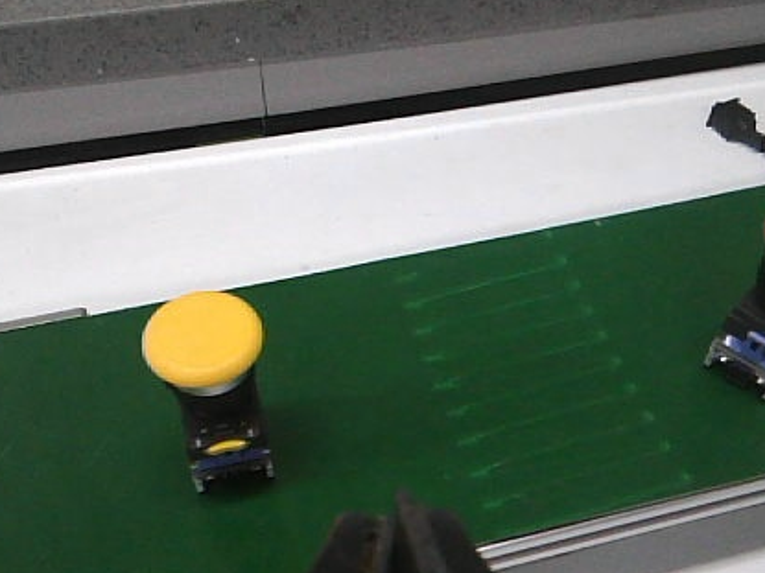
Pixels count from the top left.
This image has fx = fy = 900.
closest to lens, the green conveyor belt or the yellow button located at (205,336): The yellow button
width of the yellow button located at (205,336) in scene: 3.8 cm
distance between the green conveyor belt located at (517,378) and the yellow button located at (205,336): 13.9 cm
